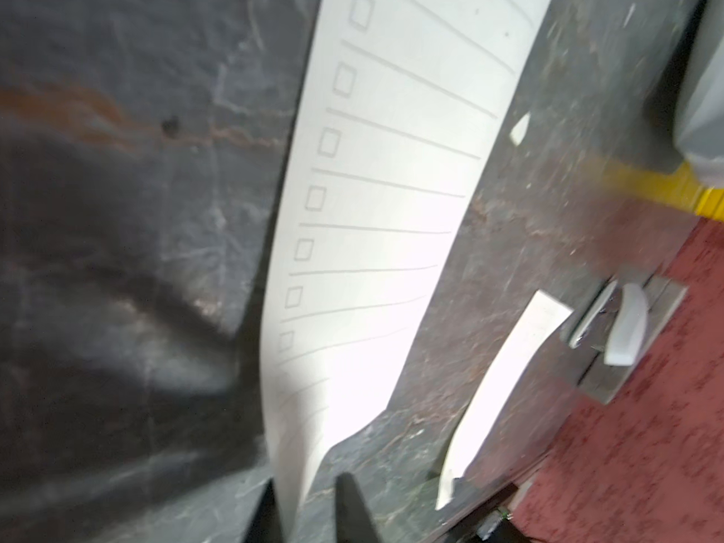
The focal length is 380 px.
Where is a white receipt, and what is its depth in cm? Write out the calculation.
Pixel: (543, 316)
Opposite edges: (439, 479), (555, 299)
Apparent size = √((555 − 439)² + (479 − 299)²) = 214 px
True size ≈ 12.3 cm
Distance from the camera = focal length × true size / apparent size = 380 × 12.3 / 214 = 21.8 cm
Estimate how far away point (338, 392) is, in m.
0.107
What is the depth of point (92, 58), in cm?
4.4
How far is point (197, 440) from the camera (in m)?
0.085
